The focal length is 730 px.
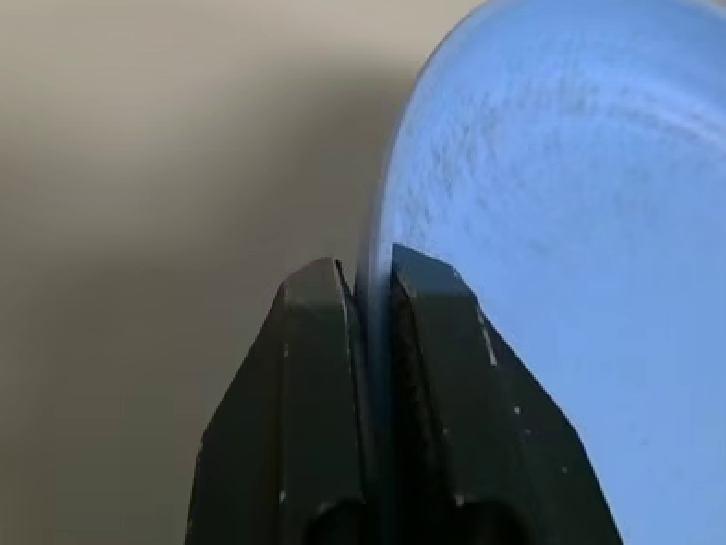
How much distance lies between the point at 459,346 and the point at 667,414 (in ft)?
0.280

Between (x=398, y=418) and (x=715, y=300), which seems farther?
(x=715, y=300)

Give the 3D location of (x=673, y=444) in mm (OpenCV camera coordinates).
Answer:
(56, 31, 140)

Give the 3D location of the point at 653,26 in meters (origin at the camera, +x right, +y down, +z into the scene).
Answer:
(0.067, -0.058, 0.175)

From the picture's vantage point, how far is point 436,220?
130 millimetres

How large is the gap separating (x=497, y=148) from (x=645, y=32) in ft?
0.193

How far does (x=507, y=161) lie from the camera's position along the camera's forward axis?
0.479 feet

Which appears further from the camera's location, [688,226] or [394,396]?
[688,226]

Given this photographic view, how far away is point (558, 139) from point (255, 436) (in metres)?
0.112

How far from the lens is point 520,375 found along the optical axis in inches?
2.88

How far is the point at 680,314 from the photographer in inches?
6.28

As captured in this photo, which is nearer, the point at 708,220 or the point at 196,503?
the point at 196,503

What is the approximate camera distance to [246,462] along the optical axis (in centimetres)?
6.4

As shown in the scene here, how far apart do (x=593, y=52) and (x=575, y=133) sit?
23mm

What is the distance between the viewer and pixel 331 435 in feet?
0.212

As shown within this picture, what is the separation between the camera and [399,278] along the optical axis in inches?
3.24

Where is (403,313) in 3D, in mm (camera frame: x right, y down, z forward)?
(4, 4, 79)

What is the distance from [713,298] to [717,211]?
0.085 feet

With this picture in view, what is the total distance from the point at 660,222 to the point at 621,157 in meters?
0.017

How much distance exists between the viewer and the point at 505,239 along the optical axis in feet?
0.455

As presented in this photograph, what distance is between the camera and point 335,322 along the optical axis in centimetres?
7.5
